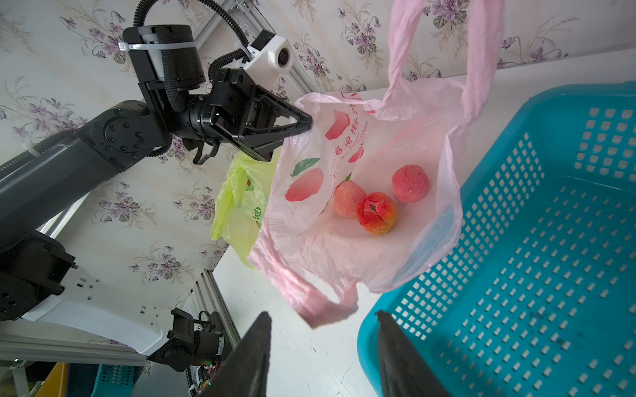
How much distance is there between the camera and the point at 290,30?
0.69m

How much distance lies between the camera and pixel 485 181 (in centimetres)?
24.8

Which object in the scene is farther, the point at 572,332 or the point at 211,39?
the point at 211,39

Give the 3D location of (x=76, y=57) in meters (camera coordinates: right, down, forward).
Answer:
(-0.557, -0.304, 0.523)

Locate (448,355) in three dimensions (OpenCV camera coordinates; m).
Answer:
(0.159, 0.178, 0.273)

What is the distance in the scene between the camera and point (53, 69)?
508 millimetres

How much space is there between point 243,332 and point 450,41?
0.76 metres

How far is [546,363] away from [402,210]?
238mm

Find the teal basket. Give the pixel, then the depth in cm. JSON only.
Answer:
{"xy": [552, 241], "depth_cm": 26.2}

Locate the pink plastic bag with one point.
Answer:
(310, 241)

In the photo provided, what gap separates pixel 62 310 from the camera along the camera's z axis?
0.33 m

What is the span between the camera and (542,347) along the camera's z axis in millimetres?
229

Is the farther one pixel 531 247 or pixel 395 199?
pixel 395 199

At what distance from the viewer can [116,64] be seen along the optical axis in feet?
1.85

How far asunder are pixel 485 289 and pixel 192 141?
0.42 m

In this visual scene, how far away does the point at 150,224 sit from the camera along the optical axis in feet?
2.23

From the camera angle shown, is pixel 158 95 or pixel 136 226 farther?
pixel 136 226

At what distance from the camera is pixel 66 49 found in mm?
513

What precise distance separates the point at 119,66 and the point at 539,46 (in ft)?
3.01
